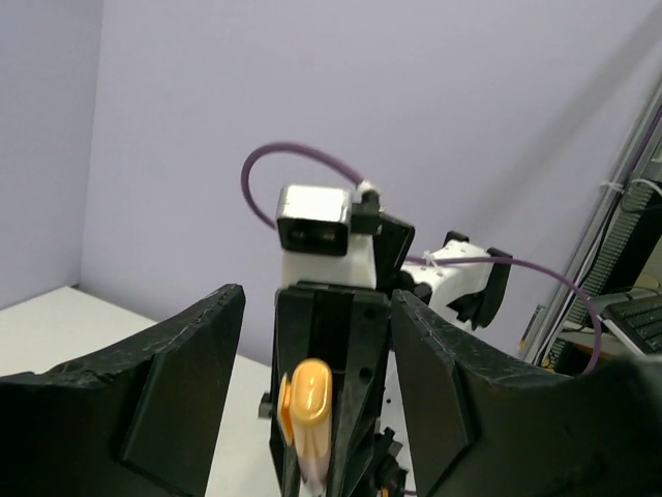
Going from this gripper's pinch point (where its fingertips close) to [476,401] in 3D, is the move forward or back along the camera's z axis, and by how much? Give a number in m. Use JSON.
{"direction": "back", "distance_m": 0.086}

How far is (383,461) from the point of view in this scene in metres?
0.518

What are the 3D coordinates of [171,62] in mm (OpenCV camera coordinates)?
(-316, -374, 795)

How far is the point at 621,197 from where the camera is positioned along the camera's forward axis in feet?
2.129

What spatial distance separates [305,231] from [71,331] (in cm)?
77.0

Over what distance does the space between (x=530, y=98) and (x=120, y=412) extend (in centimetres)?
75.3

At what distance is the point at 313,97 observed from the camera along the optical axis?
748mm

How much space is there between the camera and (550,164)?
682mm

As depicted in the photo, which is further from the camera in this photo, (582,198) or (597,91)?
(582,198)

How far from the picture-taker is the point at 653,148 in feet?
2.035

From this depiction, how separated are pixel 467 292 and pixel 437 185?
0.280 m

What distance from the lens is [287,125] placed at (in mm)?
772

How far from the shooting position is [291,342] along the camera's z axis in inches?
8.89

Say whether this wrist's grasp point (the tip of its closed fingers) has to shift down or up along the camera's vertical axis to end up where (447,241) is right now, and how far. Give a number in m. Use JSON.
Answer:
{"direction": "up", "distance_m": 0.032}

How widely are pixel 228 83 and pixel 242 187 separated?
0.201 metres

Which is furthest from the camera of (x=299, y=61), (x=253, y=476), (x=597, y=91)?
(x=299, y=61)

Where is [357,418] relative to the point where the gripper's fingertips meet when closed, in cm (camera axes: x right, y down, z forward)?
(2.0, 6.9, 5.9)

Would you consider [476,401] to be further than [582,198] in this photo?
No

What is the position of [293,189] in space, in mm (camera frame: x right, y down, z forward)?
(-21, -35, 229)

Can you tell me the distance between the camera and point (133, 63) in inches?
32.02

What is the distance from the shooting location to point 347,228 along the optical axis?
0.221 m

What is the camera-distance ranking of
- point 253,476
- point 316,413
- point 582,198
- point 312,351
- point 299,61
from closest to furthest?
1. point 316,413
2. point 312,351
3. point 253,476
4. point 582,198
5. point 299,61

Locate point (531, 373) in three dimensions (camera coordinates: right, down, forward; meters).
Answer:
(0.037, 0.022, 0.074)

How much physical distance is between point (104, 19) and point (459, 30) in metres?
0.686

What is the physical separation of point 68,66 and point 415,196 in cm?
70.5

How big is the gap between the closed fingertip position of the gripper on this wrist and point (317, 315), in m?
0.094

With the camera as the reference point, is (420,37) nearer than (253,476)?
No
